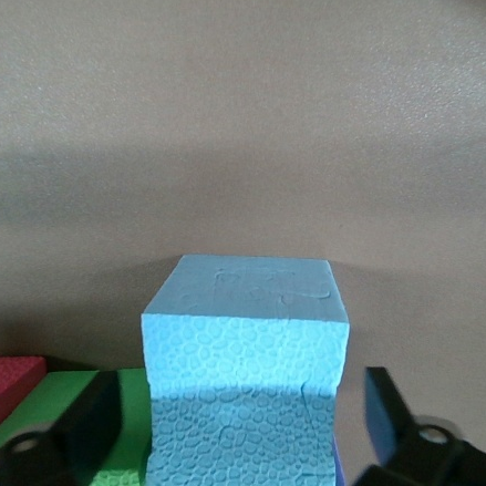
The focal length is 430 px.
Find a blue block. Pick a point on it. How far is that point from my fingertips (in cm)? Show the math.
Where the fingertips would meet: pixel (243, 378), depth ~ 16.4 cm
Blue block: pixel (245, 333), depth ~ 12.1 cm
Forward = object depth - fingertip depth = 12.1 - 16.4 = -4.3 cm
Right of the fingertips ~ 0.3 cm
Down from the fingertips ~ -2.8 cm
Total distance = sqrt(forward**2 + right**2 + down**2) = sqrt((-4.3)**2 + 0.3**2 + (-2.8)**2) = 5.1 cm
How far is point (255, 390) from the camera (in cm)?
12.5
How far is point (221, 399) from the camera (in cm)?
12.6
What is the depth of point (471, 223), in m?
0.174
